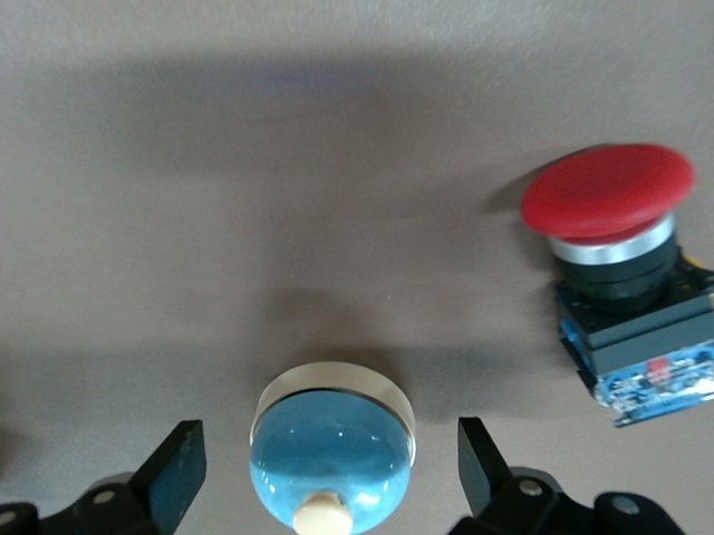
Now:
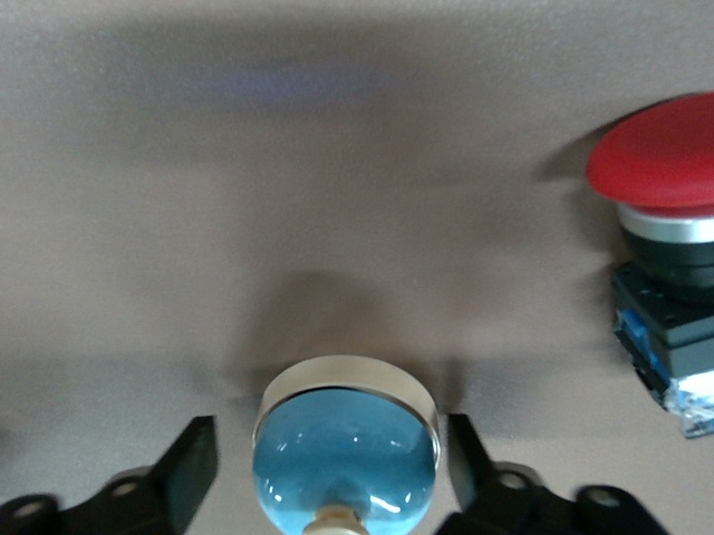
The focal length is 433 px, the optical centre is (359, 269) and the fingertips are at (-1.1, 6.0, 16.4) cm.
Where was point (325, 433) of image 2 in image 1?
[313, 429]
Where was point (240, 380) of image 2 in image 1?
[239, 384]
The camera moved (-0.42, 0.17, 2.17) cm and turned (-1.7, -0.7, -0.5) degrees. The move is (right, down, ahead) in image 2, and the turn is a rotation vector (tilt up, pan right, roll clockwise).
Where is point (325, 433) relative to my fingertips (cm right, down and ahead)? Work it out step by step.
Match in image 1: (313, 429)
Lens distortion: small
Without the rotation = (313, 429) rotated by (1.7, 0.7, 0.5) degrees = (317, 414)
Shift in y = 414 - 433 = -19 px
Pixels from centre = 414 - 269 = 145 px
Depth = (focal length × move down - pixels from centre × move ahead) / shift = (433 × 0.17 - 145 × 2.17) / (-19) = (73.61 - 314.65) / (-19) = -241.04 / (-19) = 12.7 cm
Right of the camera = (x - centre x) × depth / focal length = (325 - 359) × 12.7 / 433 = -1.0 cm
Down from the camera = (y - centre y) × depth / focal length = (433 - 269) × 12.7 / 433 = 4.8 cm
Offset = (right, down, depth) - fingertips = (-1.0, 4.8, 12.7) - (-1.1, 6.0, 16.4) = (0.1, -1.2, -3.7) cm
Would closing now pinch that exact spot? maybe
